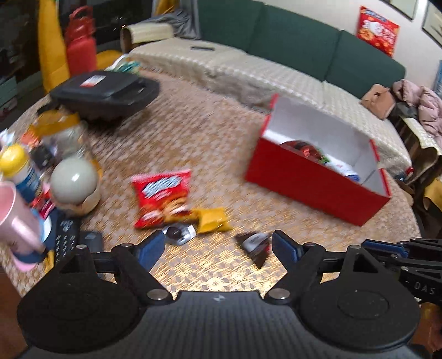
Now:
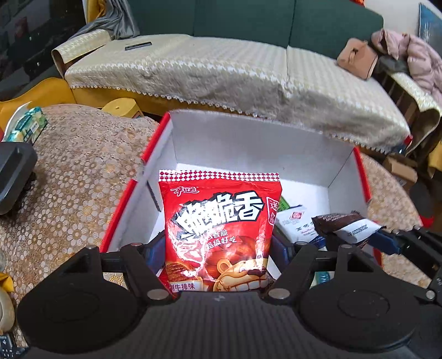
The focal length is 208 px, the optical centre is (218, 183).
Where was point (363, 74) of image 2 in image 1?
[381, 114]
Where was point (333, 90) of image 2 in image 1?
[356, 121]
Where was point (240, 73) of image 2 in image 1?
[289, 92]
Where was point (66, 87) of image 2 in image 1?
hidden
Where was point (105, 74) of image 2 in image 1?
[172, 63]
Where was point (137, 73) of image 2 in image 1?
[203, 70]
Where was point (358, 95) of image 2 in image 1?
[375, 129]
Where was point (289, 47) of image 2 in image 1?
[325, 81]
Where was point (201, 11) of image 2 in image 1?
[259, 34]
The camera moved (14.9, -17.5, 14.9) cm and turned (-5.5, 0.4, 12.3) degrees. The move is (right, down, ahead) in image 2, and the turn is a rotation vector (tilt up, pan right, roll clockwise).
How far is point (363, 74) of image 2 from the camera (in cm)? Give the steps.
Same point in image 1: (381, 114)
Lens distortion: too large to triangulate
Depth ≈ 80.2 cm
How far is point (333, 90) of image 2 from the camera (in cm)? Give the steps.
Same point in image 1: (356, 121)
Lens distortion: too large to triangulate
Depth ≈ 69.3 cm
